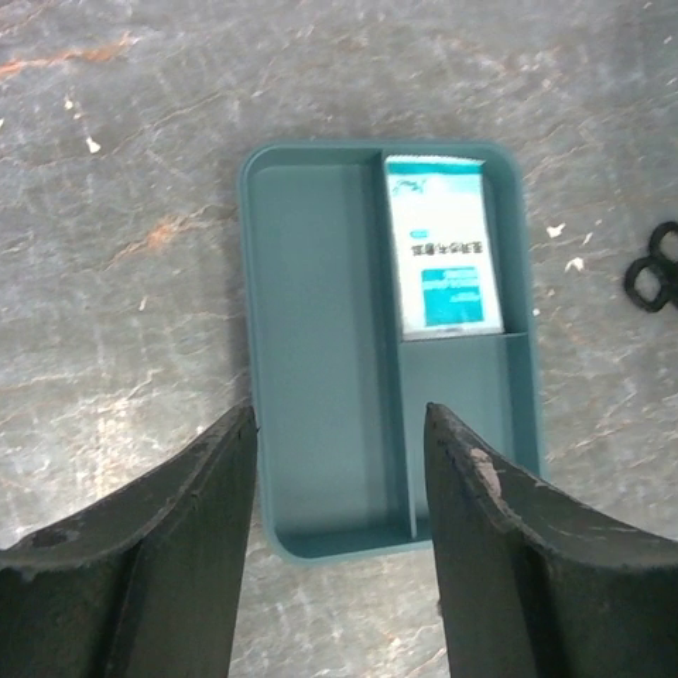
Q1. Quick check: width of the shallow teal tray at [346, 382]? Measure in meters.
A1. Best guess: 0.157 m.

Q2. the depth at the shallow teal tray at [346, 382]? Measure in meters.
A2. Roughly 0.341 m from the viewpoint.

